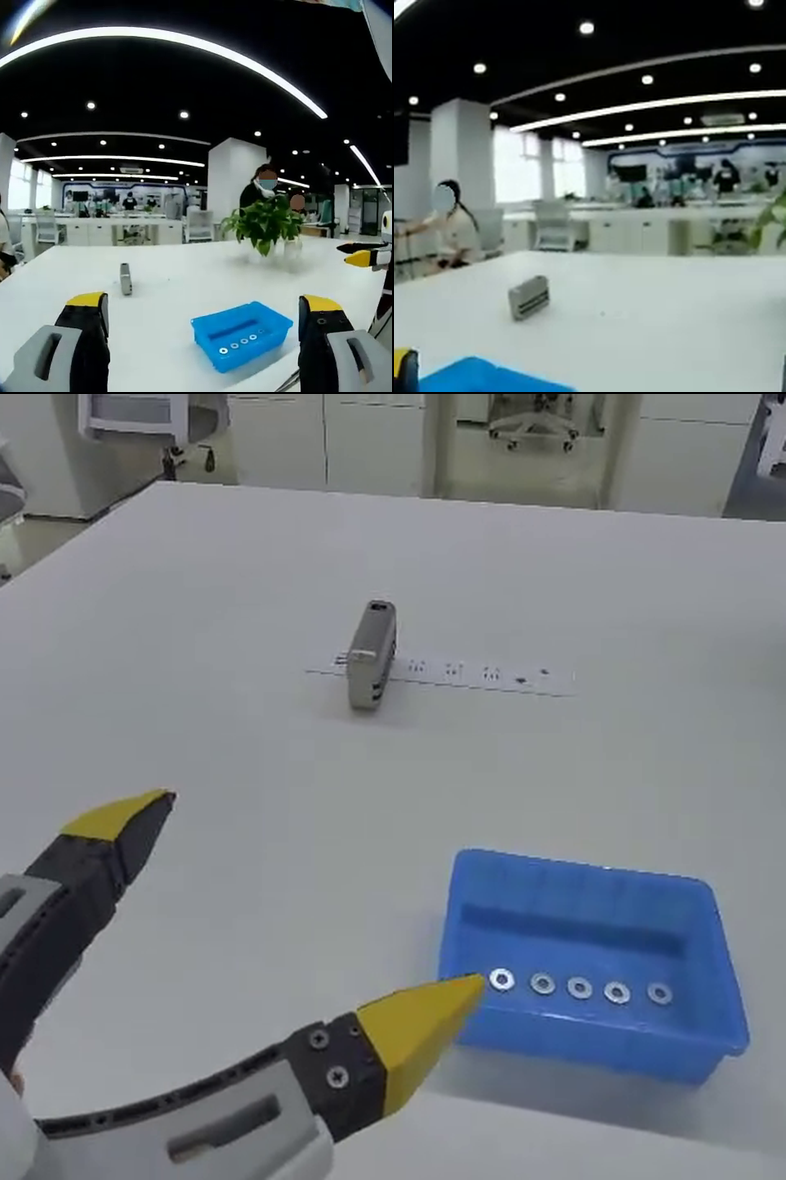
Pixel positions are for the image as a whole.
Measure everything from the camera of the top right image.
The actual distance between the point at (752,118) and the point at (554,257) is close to 4.64 m.
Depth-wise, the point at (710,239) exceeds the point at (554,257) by 3.16 m.
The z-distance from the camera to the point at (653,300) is 0.68 m.
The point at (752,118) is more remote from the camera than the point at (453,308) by 3.94 m.
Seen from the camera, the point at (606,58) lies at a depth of 3.64 m.
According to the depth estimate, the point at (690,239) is 3.59 m from the camera.
